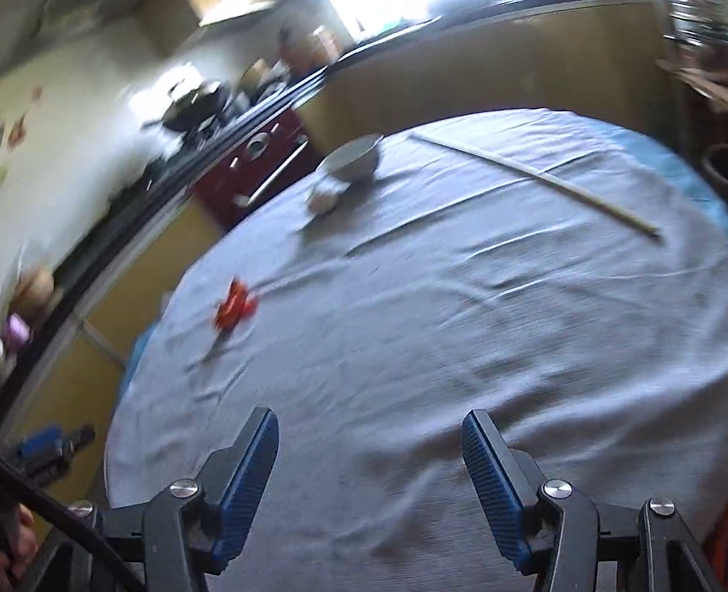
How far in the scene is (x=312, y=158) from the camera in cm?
127.2

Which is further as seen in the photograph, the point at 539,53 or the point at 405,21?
the point at 405,21

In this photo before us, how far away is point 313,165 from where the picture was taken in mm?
1277

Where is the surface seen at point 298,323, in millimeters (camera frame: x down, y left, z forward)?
(30, 73, 419)

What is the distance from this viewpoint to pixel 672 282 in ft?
0.74

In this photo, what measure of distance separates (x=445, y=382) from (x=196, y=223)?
0.79 m

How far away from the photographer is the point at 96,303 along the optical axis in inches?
24.73

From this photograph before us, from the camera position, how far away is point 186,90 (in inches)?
46.64

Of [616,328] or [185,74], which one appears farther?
[185,74]

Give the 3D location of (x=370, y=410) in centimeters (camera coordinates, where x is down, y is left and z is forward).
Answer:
(8.9, -0.5, 28.7)

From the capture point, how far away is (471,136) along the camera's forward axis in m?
0.59

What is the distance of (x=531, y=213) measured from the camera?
14.58 inches

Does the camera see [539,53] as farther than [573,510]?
Yes

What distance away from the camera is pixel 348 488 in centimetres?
24.4

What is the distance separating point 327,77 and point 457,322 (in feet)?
4.93

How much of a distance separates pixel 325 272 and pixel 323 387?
181 mm

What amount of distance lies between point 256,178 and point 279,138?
0.20 m
